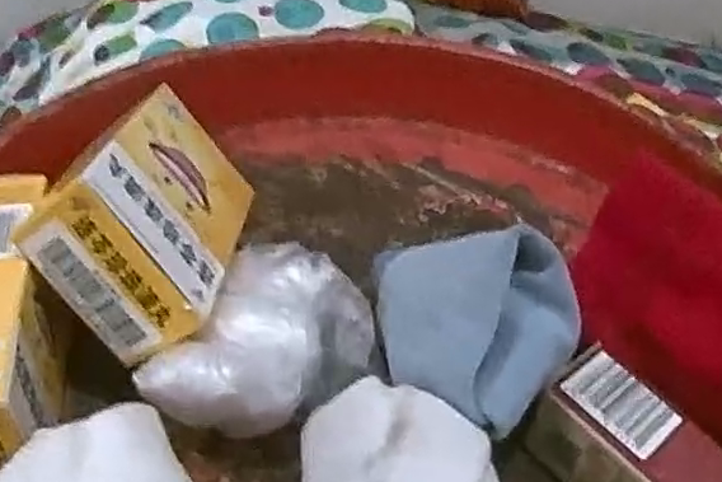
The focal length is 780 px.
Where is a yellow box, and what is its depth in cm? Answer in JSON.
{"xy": [134, 238], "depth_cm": 19.3}
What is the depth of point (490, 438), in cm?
18.5
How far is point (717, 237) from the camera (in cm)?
21.3
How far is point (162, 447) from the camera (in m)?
0.17
